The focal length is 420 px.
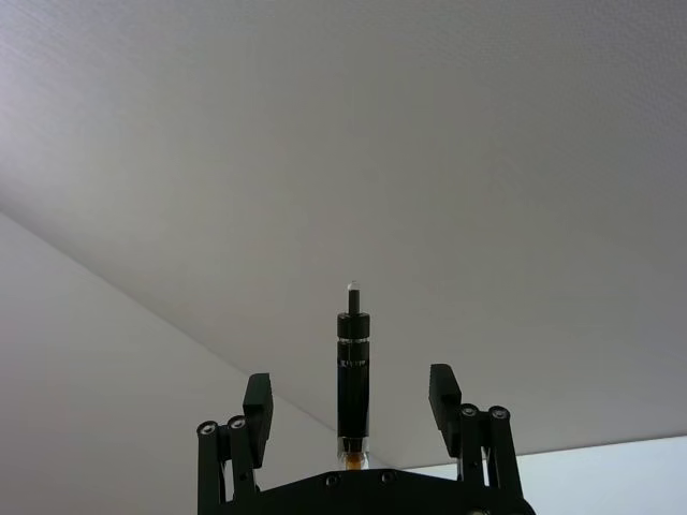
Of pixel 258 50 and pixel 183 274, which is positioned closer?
pixel 258 50

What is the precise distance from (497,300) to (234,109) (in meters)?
0.216

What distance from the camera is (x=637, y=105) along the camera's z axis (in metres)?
0.162

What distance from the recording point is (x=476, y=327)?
12.66 inches

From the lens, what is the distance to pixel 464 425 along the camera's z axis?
136mm

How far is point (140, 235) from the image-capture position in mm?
550

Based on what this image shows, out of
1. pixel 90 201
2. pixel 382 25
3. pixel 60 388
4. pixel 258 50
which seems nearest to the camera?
pixel 382 25

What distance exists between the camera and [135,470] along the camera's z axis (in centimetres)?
74.9

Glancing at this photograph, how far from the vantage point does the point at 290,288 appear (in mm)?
441

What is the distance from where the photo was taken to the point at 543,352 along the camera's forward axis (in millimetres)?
302

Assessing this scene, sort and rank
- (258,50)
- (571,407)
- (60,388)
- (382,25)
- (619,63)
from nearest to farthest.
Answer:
1. (619,63)
2. (382,25)
3. (258,50)
4. (571,407)
5. (60,388)

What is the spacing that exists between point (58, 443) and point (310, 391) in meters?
0.467

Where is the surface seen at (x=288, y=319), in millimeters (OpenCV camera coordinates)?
(-62, 74, 510)

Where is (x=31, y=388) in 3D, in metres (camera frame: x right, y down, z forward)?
(-0.567, 0.242, 0.772)

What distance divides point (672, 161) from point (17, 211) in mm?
976

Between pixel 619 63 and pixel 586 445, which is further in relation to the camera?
pixel 586 445

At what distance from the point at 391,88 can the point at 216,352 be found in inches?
28.92

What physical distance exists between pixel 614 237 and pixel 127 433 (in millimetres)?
842

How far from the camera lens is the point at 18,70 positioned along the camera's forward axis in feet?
1.345

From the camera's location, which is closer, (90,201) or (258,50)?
(258,50)

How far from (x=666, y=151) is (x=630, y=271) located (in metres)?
0.073

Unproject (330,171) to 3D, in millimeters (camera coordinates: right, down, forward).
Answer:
(-6, -56, 273)

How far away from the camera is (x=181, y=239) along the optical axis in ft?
1.604
